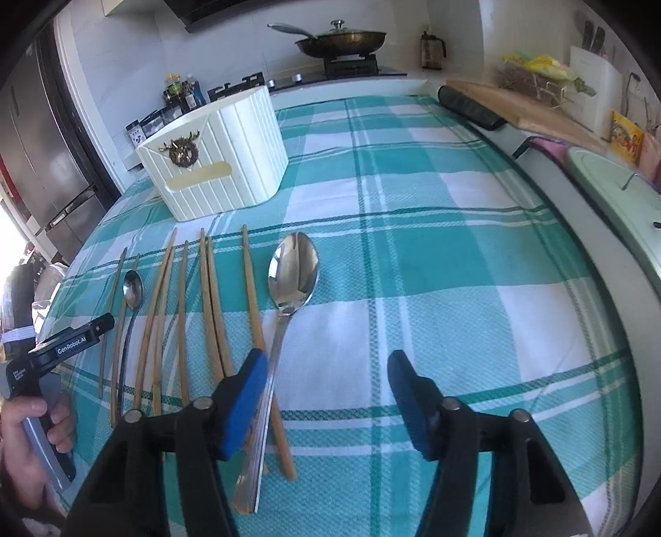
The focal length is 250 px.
Which lies at the greater depth: point x=385, y=393 or point x=112, y=298?
Answer: point x=112, y=298
Point x=241, y=293 to point x=198, y=231, how far, in centimeters? Digits only.
Answer: 13.1
In this picture, how far from the camera is point x=230, y=242, in centimeters? Digits only.
Answer: 24.6
Distance between point x=112, y=298 and point x=488, y=471 please
[centimeters] Digits only.
Answer: 40.2
Is the separation between point x=198, y=231 and the camera under 20 cm? (yes/no)
Answer: no
From where the camera sits, does point x=488, y=471 lie nearer than point x=180, y=296? (yes/no)
Answer: yes
What is the direct line distance between point x=180, y=296 and point x=385, y=393, in centimeters? Digits only.
Answer: 19.2
So is point x=241, y=293 further from the camera than 9.1 cm, would you say? (yes/no)
Answer: yes
